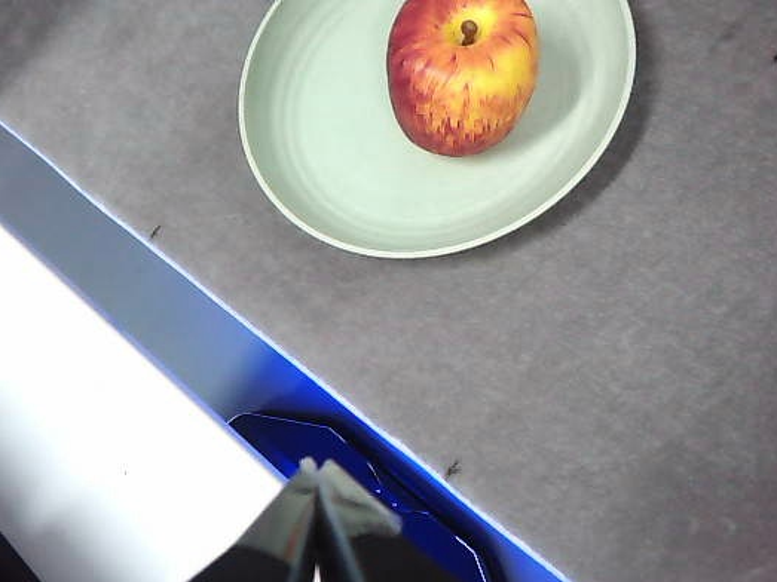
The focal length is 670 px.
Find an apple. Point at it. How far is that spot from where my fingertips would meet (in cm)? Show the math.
Where the fingertips would meet: at (318, 483), depth ≈ 13.4 cm
Apple: at (461, 55), depth ≈ 28.7 cm
Ahead = object depth − fingertip depth = 28.7 − 13.4 = 15.3 cm
Right of the fingertips ≈ 6.1 cm
Down from the fingertips ≈ -15.4 cm
Total distance = √(ahead² + right² + down²) = √(15.3² + 6.1² + (-15.4)²) = 22.5 cm
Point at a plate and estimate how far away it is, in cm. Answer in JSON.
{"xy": [329, 152], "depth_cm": 37.4}
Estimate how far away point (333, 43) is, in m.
0.389
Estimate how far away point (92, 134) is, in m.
0.423
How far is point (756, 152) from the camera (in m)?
0.311
